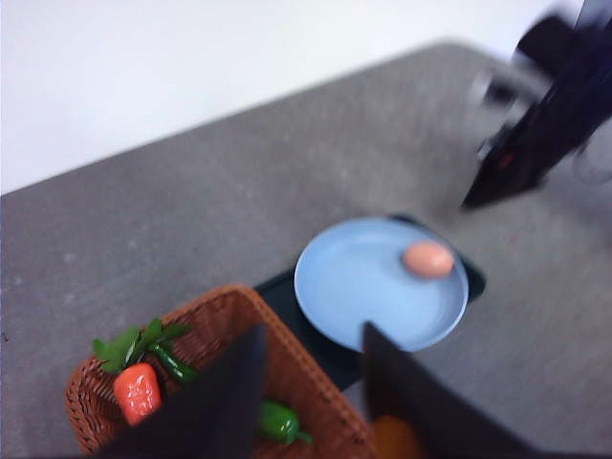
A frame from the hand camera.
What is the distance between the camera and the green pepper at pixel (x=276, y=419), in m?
0.381 m
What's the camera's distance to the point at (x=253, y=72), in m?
0.821 m
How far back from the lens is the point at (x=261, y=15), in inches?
30.1 in
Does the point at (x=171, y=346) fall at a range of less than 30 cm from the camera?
No
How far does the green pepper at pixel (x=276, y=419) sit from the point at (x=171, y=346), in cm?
12.8 cm
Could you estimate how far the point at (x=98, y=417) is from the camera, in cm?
38.5 cm
